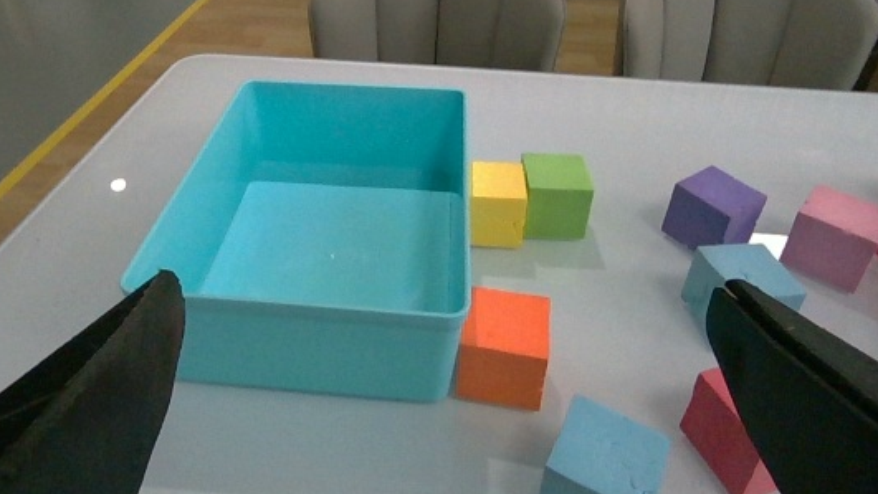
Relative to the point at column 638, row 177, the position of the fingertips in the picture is lower.
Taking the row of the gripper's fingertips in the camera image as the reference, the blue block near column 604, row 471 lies below it.
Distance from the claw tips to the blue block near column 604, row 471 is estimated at 33.0 centimeters.
